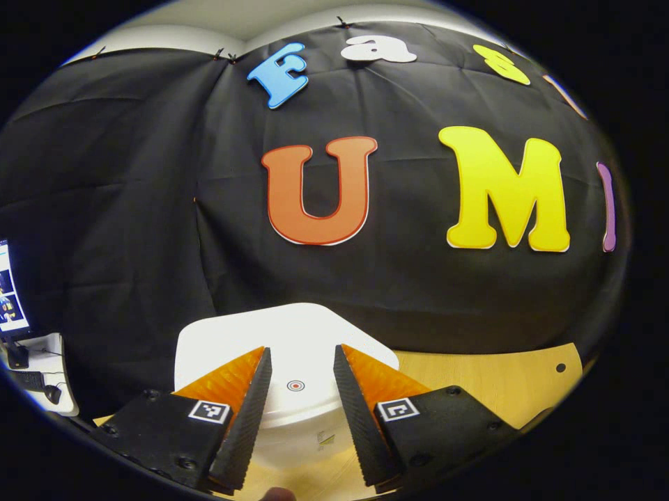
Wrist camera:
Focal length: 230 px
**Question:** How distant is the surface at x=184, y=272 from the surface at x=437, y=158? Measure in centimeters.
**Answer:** Approximately 82.0 centimeters.

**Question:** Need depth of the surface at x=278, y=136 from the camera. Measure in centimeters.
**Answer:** About 57.9 centimeters.

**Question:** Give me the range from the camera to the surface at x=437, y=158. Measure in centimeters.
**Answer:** I'd estimate 42.9 centimeters.

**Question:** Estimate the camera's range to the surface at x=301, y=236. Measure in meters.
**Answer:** 0.583 meters from the camera.

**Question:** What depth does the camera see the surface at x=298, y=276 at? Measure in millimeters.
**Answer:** Close to 603 millimeters.

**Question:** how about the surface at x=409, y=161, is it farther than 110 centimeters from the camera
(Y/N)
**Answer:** N

